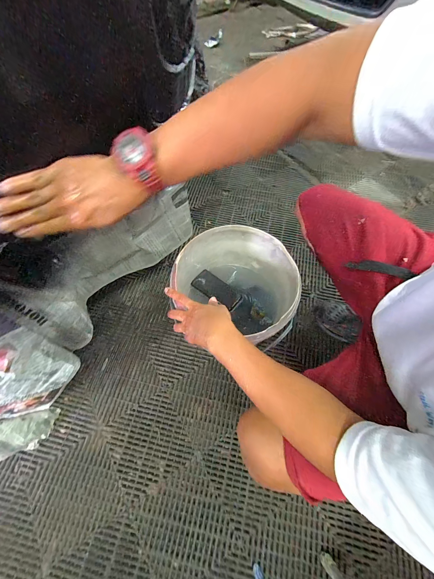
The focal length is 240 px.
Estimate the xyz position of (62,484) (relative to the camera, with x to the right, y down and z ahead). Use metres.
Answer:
(-0.396, 0.498, 0.609)

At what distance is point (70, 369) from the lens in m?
0.491

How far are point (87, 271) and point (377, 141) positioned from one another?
0.664 metres

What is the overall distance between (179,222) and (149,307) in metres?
0.317

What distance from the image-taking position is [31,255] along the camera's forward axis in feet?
1.363

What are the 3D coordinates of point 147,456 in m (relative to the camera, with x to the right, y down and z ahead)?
(-0.186, 0.447, 0.638)

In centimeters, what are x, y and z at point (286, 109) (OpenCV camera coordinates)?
(7.0, -18.2, 24.0)

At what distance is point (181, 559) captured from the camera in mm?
553

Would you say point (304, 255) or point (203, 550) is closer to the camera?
point (203, 550)

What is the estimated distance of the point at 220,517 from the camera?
0.584m

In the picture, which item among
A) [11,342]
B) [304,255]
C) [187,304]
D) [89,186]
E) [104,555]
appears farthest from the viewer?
[304,255]

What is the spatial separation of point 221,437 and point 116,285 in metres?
0.596

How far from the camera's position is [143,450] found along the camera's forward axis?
64.3 cm

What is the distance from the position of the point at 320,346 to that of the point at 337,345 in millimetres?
53

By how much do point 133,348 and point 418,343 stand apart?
721 millimetres

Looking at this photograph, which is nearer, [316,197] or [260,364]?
[260,364]

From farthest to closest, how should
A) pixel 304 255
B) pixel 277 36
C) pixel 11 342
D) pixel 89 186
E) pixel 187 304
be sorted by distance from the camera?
1. pixel 277 36
2. pixel 304 255
3. pixel 187 304
4. pixel 11 342
5. pixel 89 186

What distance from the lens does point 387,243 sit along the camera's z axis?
20.09 inches

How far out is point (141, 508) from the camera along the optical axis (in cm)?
59.2

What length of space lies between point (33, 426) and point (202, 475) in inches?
18.28

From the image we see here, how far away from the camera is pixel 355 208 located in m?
0.543

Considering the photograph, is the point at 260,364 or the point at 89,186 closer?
the point at 89,186

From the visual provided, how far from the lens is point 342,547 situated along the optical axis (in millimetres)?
559
